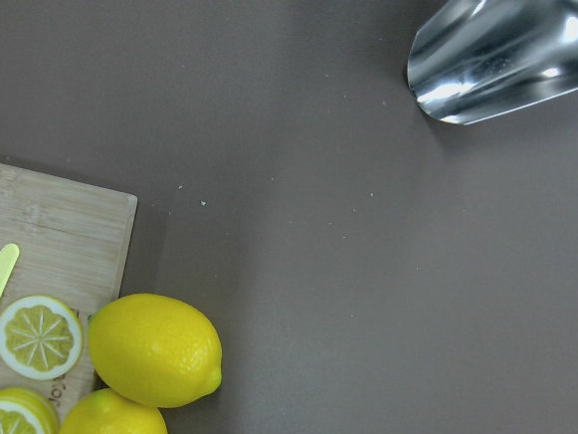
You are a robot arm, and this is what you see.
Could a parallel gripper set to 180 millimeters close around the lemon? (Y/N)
Y

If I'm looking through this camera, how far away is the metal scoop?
292 millimeters

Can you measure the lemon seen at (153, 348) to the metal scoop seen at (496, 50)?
281 millimeters

